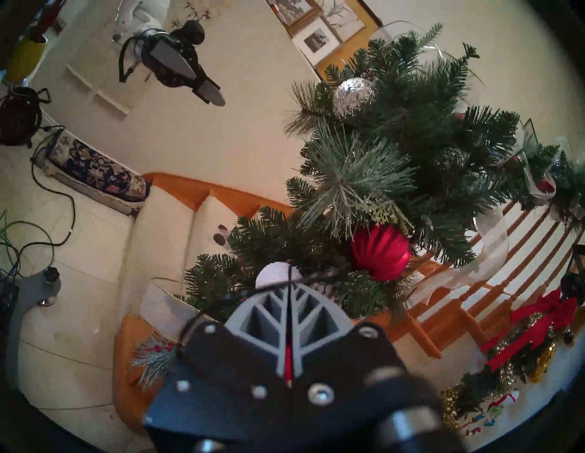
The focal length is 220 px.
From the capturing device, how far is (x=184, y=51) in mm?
318

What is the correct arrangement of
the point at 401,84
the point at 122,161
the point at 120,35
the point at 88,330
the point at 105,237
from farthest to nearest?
the point at 122,161 → the point at 105,237 → the point at 88,330 → the point at 120,35 → the point at 401,84

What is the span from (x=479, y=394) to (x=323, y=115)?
101.7cm

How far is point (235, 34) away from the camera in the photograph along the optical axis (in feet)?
3.78

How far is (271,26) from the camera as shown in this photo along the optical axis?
118.9 centimetres

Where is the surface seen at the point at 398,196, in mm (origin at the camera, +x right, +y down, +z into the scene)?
(130, -33, 255)

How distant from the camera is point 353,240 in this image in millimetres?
270

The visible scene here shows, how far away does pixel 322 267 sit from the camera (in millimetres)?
290

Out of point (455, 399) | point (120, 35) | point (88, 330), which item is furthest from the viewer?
point (88, 330)

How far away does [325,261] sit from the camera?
28.8 cm

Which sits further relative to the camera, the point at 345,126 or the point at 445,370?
the point at 445,370

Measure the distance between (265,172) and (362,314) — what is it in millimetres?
1618

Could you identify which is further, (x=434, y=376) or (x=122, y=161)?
(x=122, y=161)

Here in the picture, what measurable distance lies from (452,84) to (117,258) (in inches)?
56.17

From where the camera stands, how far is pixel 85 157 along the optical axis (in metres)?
1.11

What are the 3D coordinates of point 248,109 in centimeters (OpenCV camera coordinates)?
(-26.8, -77.0, 144.6)

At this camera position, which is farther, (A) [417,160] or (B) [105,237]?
(B) [105,237]

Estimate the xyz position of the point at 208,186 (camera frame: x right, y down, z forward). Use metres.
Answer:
(-0.610, -0.292, 1.677)

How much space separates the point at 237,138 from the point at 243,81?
1.236ft

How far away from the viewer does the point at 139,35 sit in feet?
1.03

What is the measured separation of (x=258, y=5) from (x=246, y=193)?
127.3 cm

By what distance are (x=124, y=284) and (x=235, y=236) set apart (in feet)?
2.75

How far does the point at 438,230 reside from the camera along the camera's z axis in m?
0.25
